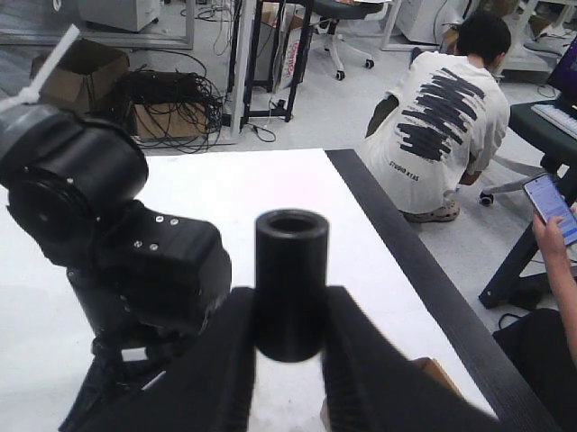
### the upright black sleeve how wide
Answer in centimetres.
about 1.7 cm

### Let me know the length of the upright black sleeve. Answer in centimetres.
about 3.7 cm

### What distance separates the upright black sleeve from the camera in centimetres?
about 10.0 cm

